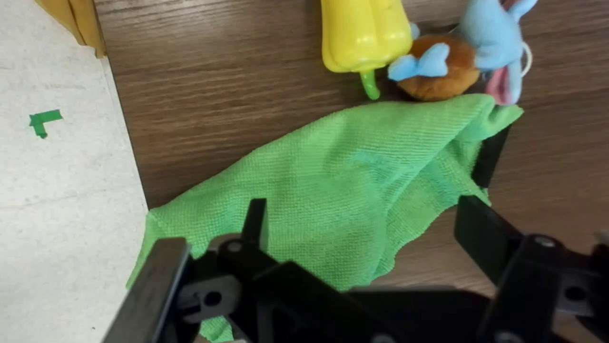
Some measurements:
The distance from the camera to the plush toy at (492,35) is 17.5 centimeters.
The camera is separated from the yellow pepper at (366,33) by 17.3 centimeters.
Taking depth into account, the surface at (106,238) and the yellow pepper at (366,33) are 96.6 centimeters apart.
